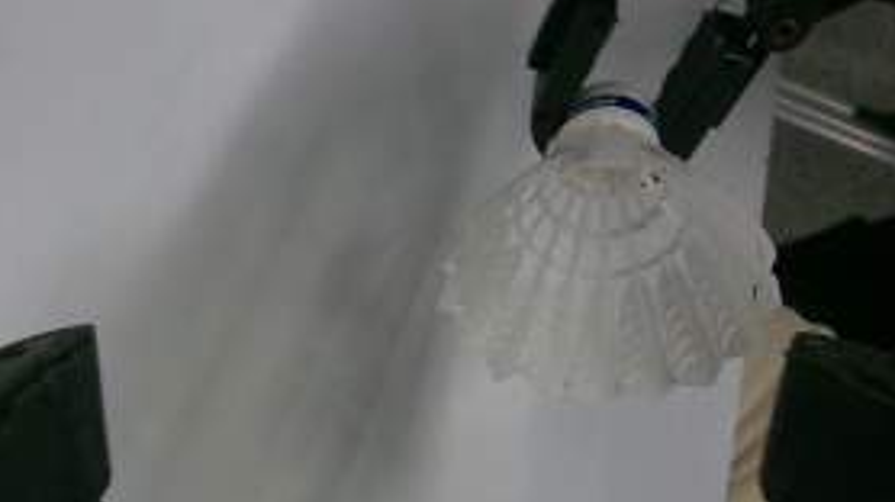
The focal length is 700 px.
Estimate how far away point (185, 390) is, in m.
0.237
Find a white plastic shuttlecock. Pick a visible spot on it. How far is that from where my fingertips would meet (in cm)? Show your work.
Where the fingertips would meet: pixel (430, 378), depth ~ 11.4 cm
White plastic shuttlecock: pixel (610, 291), depth ~ 16.1 cm
Forward = object depth - fingertip depth = 16.1 - 11.4 = 4.7 cm
Right of the fingertips ~ 4.6 cm
Down from the fingertips ~ -1.7 cm
Straight-line distance = sqrt(forward**2 + right**2 + down**2) = sqrt(4.7**2 + 4.6**2 + (-1.7)**2) = 6.8 cm
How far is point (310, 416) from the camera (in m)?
0.239
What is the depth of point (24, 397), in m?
0.074
